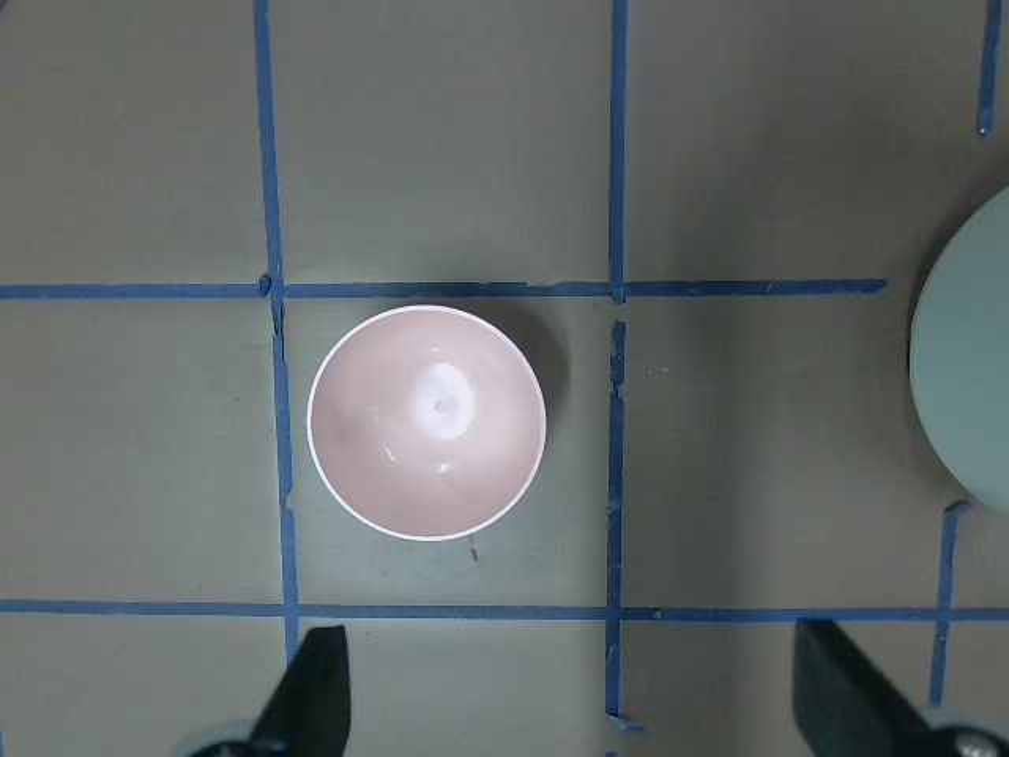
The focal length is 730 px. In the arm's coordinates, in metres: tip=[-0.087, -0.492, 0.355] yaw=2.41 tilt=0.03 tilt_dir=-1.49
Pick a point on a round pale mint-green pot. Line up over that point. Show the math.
Round pale mint-green pot: pixel (975, 371)
Where the gripper would land: (544, 430)
Error right in the picture ≈ 0.259 m
Error up in the picture ≈ 0.034 m
Picture right, in the arm's axes = (cos(yaw), sin(yaw)) = (cos(2.41), sin(2.41)) = (-0.744, 0.668)
Picture up, in the arm's axes = (-sin(yaw), cos(yaw)) = (-0.668, -0.744)
Move = error right × picture right + error up × picture up = 0.259 × (-0.744, 0.668) + 0.034 × (-0.668, -0.744) = (-0.215, 0.148) m
Goal = tip + move = (-0.087, -0.492) + (-0.215, 0.148) = (-0.302, -0.344) m
Distance to move = √((-0.215)² + 0.148²) = 0.261 m
Lined up already (within 0.02 m)? 0.261 ≥ 0.02, so no
